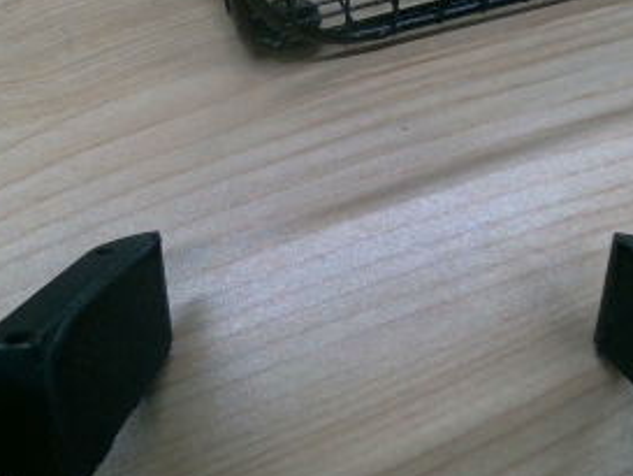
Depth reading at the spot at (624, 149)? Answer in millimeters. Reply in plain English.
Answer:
The camera's distance to the spot at (624, 149) comes out to 119 mm.
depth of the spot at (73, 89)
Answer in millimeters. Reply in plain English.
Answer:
The distance between the lens and the spot at (73, 89) is 132 mm.
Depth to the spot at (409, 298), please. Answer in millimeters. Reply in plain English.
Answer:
In this image, the depth of the spot at (409, 298) is roughly 104 mm.
